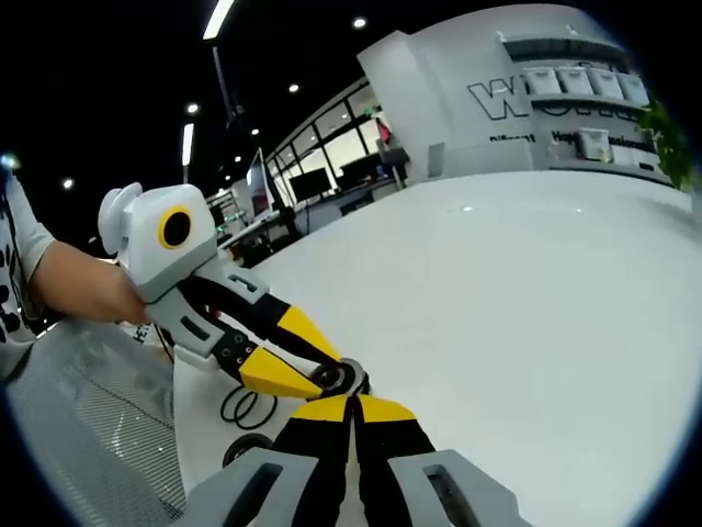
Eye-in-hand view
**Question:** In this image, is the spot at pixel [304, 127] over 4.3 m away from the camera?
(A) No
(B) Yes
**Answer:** (A)

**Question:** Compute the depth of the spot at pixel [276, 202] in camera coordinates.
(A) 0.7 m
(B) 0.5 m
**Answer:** (A)

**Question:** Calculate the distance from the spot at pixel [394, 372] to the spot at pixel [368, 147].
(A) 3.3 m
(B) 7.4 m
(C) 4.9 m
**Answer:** (A)

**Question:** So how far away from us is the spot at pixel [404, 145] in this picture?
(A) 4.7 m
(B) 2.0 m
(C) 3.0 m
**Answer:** (B)

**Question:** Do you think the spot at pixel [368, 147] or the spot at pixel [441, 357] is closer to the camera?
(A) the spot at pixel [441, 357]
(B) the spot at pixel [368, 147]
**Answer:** (A)

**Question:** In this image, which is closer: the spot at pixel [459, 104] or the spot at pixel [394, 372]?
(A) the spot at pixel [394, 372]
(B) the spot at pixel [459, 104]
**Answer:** (A)

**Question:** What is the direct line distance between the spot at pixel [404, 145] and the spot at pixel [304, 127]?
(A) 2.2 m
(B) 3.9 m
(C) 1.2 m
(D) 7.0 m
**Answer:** (A)

